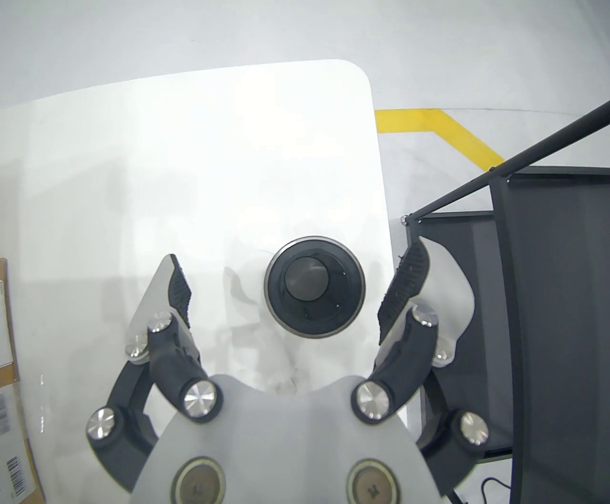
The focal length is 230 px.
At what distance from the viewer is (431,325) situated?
0.071 m

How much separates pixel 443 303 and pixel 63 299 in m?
0.273

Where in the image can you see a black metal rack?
(552, 286)

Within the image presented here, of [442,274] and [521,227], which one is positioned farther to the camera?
[521,227]

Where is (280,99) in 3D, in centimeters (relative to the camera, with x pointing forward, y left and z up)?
(19.4, 1.3, 12.4)

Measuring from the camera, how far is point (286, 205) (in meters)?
0.188

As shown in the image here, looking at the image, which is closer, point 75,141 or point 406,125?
point 75,141

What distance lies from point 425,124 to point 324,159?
0.868 metres

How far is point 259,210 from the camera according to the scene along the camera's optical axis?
0.187 m

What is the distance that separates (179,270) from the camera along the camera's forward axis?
104 millimetres

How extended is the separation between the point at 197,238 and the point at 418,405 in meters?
0.885

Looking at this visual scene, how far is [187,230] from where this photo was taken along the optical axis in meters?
0.186

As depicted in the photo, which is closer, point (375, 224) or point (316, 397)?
point (316, 397)

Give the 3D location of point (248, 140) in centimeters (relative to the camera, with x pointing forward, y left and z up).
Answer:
(19.1, 4.0, 8.7)

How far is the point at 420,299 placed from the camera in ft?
0.256

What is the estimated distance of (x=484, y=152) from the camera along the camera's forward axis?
0.797 meters

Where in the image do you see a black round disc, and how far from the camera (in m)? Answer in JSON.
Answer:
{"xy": [314, 294], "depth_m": 0.116}

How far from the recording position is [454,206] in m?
0.765

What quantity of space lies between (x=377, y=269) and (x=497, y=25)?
163.0 centimetres
